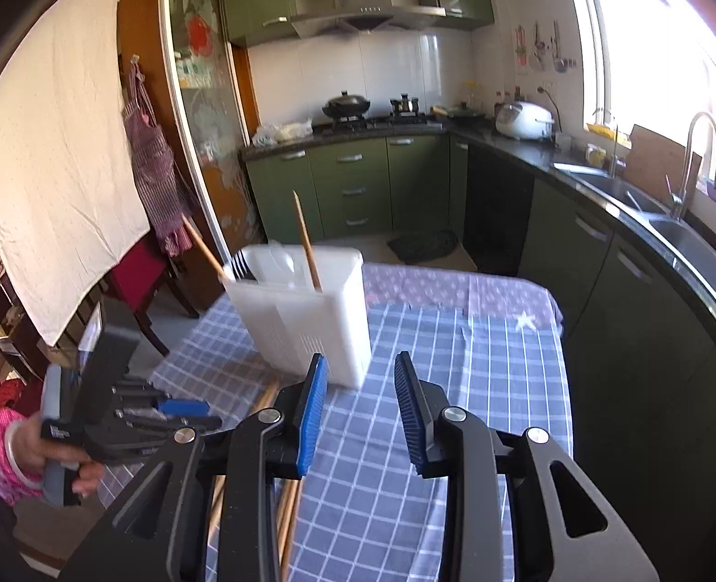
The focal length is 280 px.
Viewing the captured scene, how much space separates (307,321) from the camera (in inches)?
10.11

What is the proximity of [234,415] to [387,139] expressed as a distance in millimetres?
1627

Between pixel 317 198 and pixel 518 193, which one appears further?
pixel 317 198

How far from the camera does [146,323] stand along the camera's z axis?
1.11 meters

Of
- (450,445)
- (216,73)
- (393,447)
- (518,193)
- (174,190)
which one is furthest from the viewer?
(216,73)

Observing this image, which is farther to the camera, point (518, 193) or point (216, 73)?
point (216, 73)

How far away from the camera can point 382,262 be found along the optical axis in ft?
5.84

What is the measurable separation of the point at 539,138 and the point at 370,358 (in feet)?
4.99

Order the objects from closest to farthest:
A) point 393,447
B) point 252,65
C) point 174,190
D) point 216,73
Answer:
point 393,447 → point 174,190 → point 216,73 → point 252,65

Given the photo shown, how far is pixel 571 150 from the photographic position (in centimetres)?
100.1

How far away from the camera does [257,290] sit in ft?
0.81

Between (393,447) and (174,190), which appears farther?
(174,190)

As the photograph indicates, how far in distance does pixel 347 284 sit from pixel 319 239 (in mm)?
1751

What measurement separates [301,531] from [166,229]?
1.33 meters

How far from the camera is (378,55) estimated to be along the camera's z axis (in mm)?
1537

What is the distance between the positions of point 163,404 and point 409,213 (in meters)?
1.83

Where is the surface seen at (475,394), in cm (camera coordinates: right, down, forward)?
(13.9, 12.1, 29.6)

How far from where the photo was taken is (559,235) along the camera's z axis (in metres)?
0.72

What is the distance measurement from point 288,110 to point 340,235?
107.3 centimetres

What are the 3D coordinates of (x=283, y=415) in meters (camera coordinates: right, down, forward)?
(-0.022, 0.037, 0.076)

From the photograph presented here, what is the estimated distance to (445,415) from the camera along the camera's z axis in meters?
0.08

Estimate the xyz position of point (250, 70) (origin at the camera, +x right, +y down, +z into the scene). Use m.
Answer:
(-0.804, -1.664, 1.513)

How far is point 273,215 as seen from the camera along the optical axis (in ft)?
5.84
